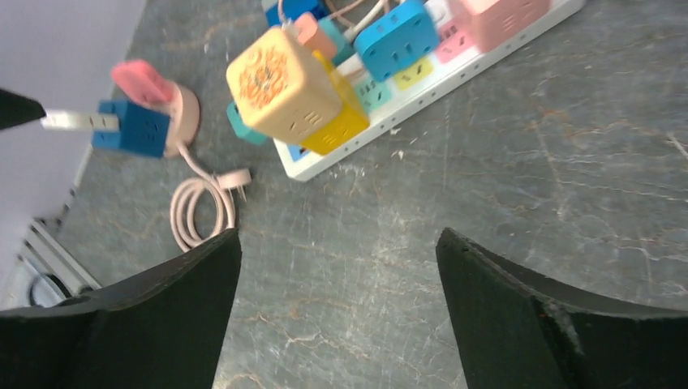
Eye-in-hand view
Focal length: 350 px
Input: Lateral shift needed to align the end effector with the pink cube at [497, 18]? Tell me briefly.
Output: Best guess: 11.3 cm right.
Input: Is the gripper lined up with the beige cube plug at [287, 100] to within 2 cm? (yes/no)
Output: no
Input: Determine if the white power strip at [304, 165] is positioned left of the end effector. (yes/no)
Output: yes
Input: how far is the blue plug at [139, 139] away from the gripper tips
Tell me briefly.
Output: approx 37.6 cm
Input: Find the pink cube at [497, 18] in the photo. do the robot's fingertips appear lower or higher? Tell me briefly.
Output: The robot's fingertips are lower in the photo.
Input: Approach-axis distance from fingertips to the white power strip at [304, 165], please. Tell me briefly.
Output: 16.5 cm.
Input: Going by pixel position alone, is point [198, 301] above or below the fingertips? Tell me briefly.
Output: Point [198, 301] appears below the fingertips in the picture.
